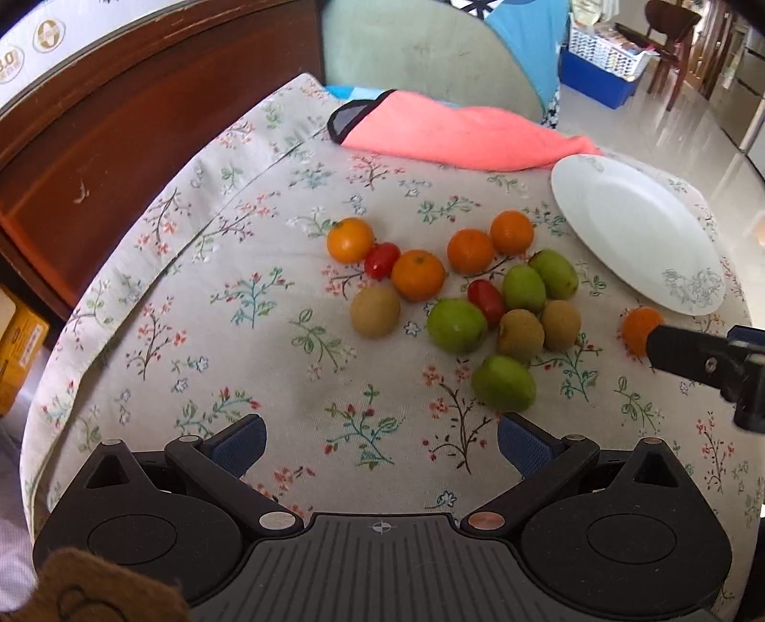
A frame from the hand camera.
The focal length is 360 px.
Which object, the green fruit near (458, 327) or the floral cloth, has more distance to the camera? Reply in plain English. The floral cloth.
Quick one: is the green fruit near (458, 327) under 0.6 inches wide? Write 1 for yes and 0 for no. 0
